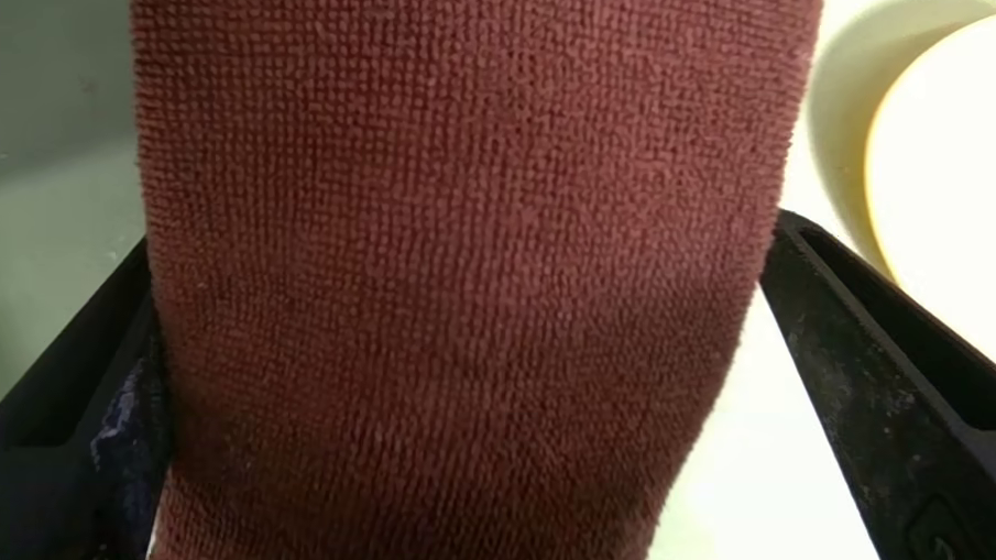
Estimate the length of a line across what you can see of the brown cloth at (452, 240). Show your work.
True size: about 7.4 cm
Edge pixels: (149, 240), (769, 240)
Size in the image = 769 - 149 = 620 px
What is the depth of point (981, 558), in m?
0.072
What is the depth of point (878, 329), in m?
0.089
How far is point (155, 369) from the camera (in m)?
0.088
